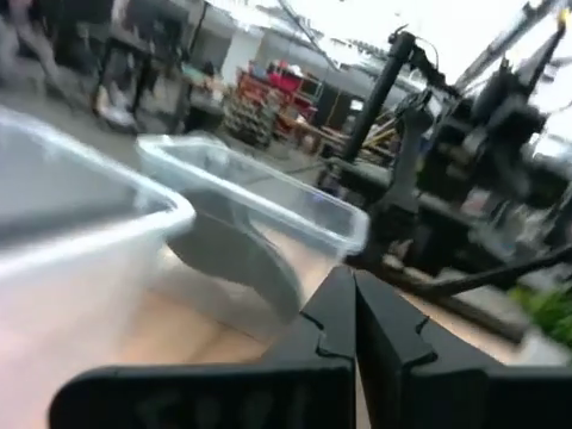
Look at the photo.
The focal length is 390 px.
Tell me how far into the scene pixel (246,272) sits, measured from the camera.
414 mm
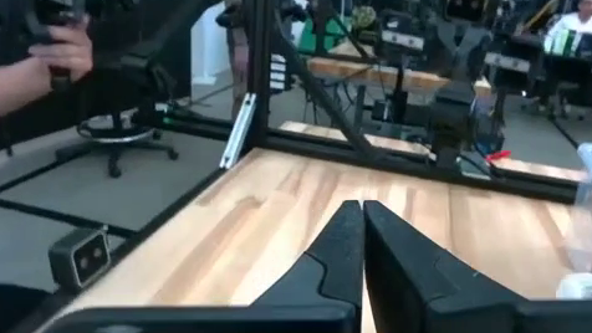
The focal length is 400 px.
Tell me how far into the scene pixel (559,71) sits, measured from the camera.
3867 mm
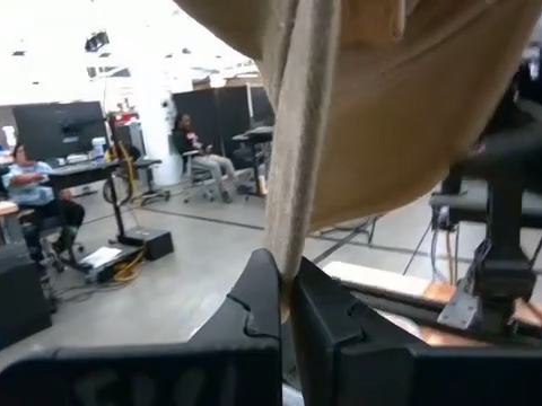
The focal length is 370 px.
Tell me how far into the scene pixel (66,298) sits, measured from the camera.
2729 mm
